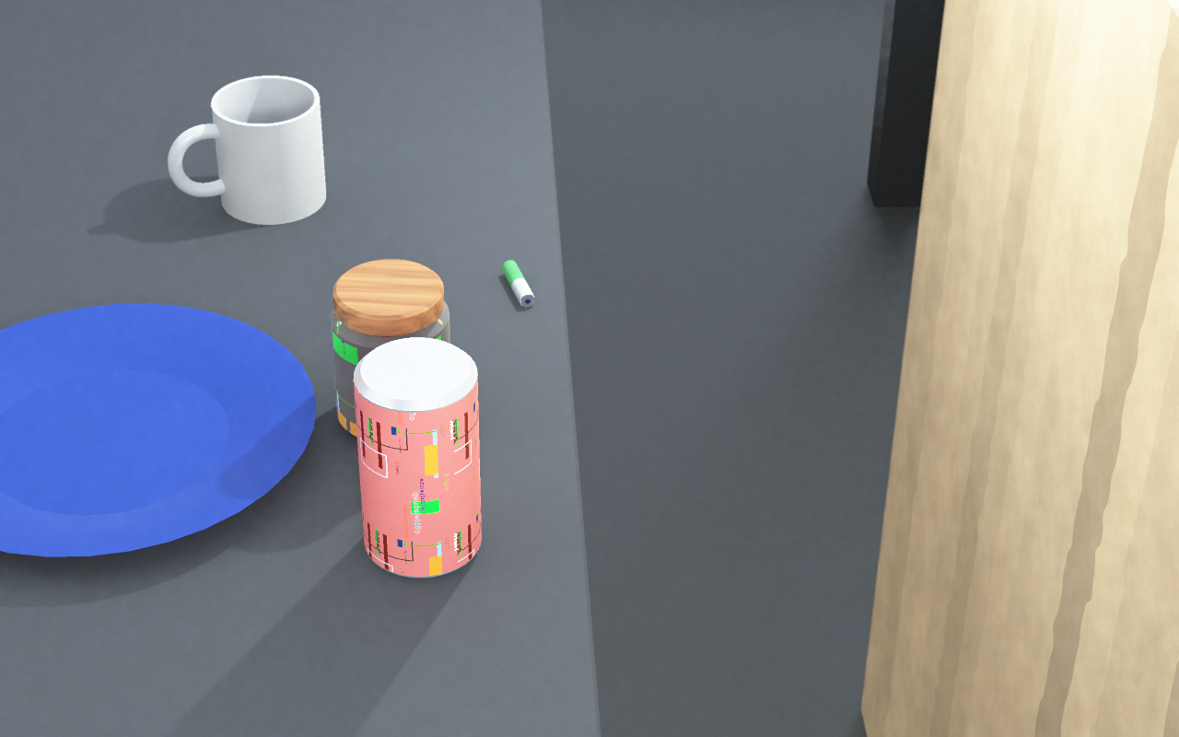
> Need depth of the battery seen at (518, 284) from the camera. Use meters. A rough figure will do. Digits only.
1.4
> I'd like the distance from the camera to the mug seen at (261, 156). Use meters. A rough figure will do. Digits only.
1.4
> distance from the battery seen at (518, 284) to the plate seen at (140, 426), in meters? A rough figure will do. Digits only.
0.3
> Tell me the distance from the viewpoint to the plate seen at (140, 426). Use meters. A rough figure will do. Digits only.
1.3
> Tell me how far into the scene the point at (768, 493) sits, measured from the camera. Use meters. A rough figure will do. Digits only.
2.6
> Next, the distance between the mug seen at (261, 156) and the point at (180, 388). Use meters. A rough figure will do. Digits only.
0.2
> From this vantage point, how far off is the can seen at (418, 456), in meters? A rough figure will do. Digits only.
1.1
